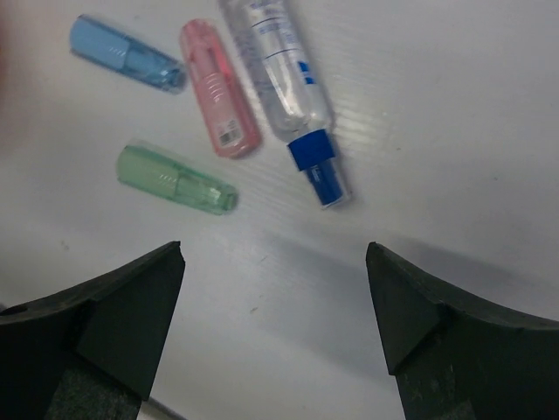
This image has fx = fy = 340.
**the depth at the point at <177, 53>, in centimeters?**
Approx. 21.8 cm

**depth of the point at <160, 66>
Answer in centimeters.**
Approx. 21.2 cm

**Which one's further back, the point at <468, 143> or the point at <58, 345>?**
The point at <468, 143>

**In three-dimensional space, how far apart are the point at <58, 345> and the point at <506, 303>, in centimeters?**
Approx. 19.9 cm

**How far back from the lens is the point at <289, 289>, in centimeters?**
Approx. 21.7 cm

